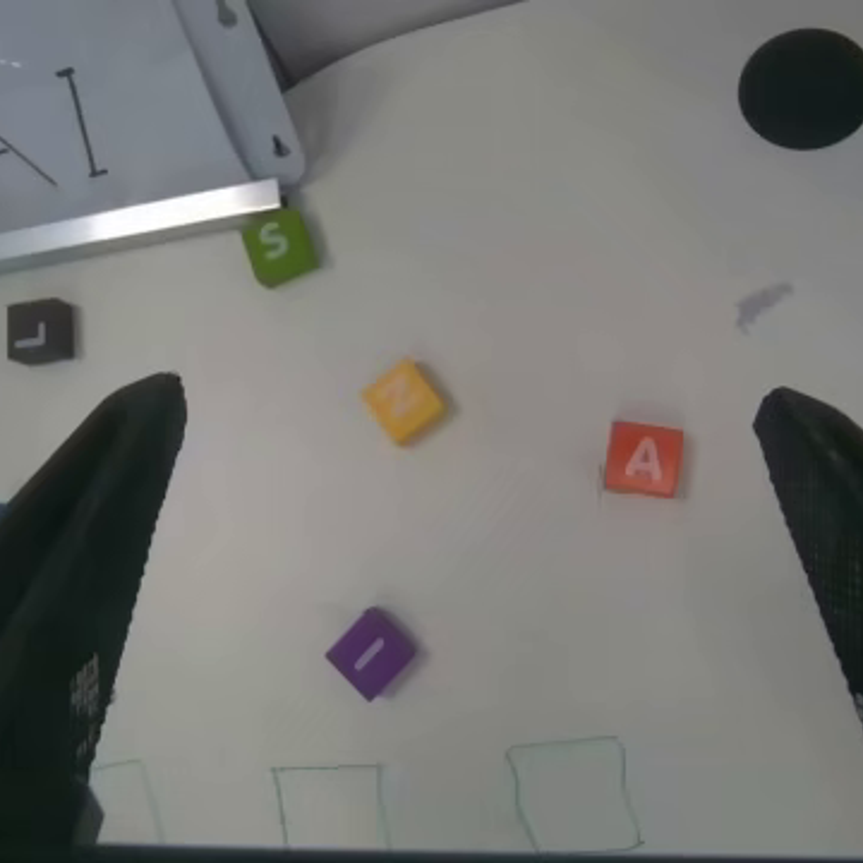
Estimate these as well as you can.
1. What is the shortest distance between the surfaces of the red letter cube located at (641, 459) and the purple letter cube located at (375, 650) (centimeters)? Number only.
11.1
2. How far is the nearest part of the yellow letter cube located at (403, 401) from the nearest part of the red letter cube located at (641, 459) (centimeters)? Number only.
7.4
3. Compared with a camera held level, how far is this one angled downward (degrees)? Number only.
78
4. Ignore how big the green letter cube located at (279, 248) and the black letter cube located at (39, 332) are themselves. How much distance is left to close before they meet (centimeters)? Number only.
10.2
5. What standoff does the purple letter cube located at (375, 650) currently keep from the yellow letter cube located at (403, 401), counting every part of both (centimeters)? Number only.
7.5
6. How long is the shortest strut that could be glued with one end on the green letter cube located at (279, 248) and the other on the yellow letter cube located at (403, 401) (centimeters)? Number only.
6.8
